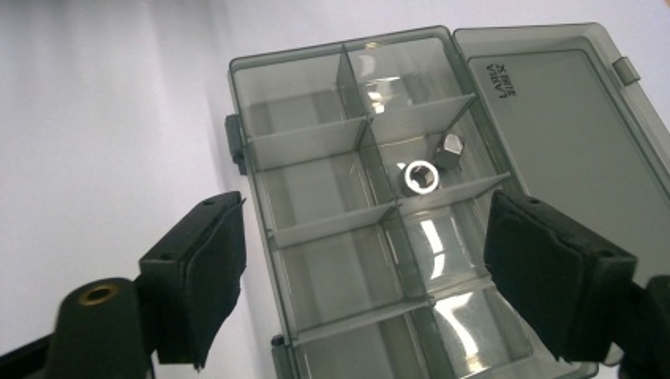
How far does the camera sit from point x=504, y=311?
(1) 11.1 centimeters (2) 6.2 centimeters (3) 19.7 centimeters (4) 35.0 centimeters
3
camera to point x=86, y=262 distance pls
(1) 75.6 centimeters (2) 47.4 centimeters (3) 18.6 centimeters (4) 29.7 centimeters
3
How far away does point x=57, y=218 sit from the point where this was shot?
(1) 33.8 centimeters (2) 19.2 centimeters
2
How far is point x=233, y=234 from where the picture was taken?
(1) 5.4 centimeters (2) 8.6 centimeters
2
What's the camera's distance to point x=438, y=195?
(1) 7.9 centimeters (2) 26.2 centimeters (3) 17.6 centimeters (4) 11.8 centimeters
3
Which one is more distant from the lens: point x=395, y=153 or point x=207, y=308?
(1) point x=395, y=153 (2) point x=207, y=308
1
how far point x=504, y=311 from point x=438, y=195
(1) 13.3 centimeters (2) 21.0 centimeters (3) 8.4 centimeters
3
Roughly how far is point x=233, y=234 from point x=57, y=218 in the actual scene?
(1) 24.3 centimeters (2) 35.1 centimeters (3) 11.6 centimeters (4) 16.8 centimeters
4
